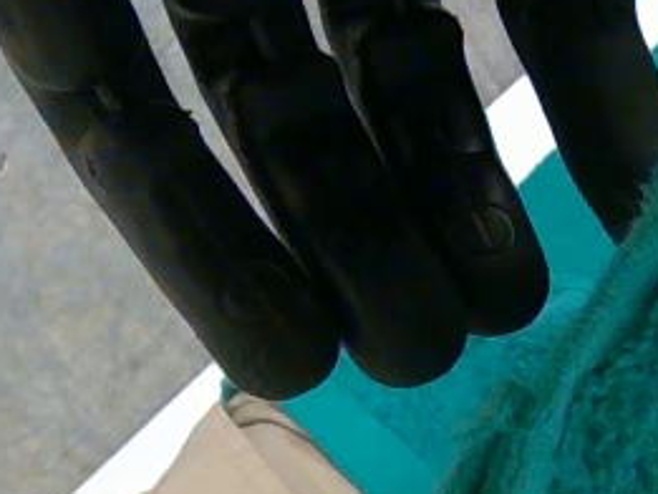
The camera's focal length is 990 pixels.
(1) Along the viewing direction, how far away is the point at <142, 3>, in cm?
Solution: ~57.7 centimeters
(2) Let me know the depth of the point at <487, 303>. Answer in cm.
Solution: ~13.5 centimeters
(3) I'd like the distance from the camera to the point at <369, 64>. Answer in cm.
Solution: ~14.4 centimeters
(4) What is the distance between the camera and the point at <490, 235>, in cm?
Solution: ~13.4 centimeters
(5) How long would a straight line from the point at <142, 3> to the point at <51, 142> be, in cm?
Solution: ~8.8 centimeters
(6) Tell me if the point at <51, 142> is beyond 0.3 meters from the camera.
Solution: yes
